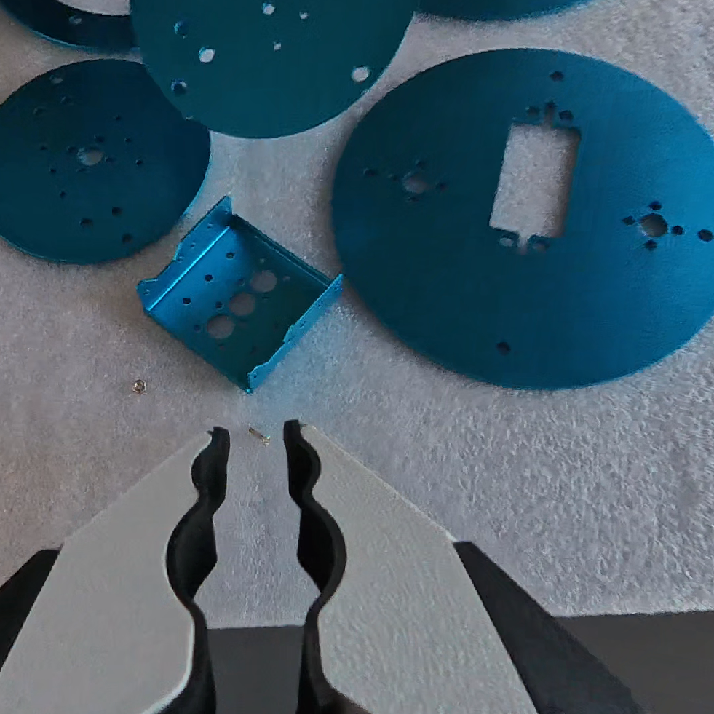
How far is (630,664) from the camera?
14.6 cm

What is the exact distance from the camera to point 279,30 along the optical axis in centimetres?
17.9

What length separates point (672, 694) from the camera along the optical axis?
0.144 meters

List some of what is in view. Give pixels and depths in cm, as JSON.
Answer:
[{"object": "small nut", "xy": [139, 386], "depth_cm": 16.5}, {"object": "white foam sheet", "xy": [549, 501], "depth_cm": 16.2}, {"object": "smaller drilled disc", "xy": [88, 161], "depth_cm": 20.1}, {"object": "blue U-shaped bracket", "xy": [239, 293], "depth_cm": 18.1}, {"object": "tiny screw", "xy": [258, 435], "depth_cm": 16.3}, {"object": "rectangular cut-out", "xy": [538, 217], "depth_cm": 20.3}]

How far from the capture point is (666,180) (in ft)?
0.689

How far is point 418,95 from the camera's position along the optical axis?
0.220m

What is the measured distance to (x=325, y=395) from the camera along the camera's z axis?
170 millimetres

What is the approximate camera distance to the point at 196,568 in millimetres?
96

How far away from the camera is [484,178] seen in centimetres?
20.6
